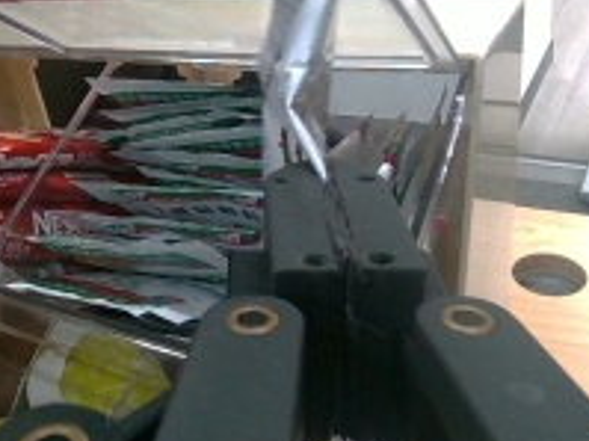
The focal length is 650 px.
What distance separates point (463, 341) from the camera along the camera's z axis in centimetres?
6.6

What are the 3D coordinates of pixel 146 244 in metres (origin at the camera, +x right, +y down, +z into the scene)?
(-0.044, 0.007, 0.188)

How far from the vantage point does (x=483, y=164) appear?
18.6 cm

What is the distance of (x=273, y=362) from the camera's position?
0.06 m

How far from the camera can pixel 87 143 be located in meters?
0.23

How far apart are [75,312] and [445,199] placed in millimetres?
105

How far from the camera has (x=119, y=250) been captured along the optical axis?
0.19 metres

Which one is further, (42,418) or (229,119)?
(229,119)

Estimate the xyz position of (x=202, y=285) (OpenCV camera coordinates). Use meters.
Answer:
(-0.027, 0.019, 0.188)

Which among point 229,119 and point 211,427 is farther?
point 229,119

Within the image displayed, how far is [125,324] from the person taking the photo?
0.565 ft

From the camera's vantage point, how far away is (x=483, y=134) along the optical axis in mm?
180

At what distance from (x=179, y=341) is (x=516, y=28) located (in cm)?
13.6

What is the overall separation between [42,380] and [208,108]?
0.18m

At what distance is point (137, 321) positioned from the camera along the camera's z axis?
0.17m

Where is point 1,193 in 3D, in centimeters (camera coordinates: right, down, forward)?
(-9.5, -0.9, 20.3)

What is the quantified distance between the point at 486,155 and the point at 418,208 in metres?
0.04

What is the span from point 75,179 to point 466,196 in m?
0.13

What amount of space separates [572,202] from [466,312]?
173.3 centimetres

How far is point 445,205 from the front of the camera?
17.4 centimetres
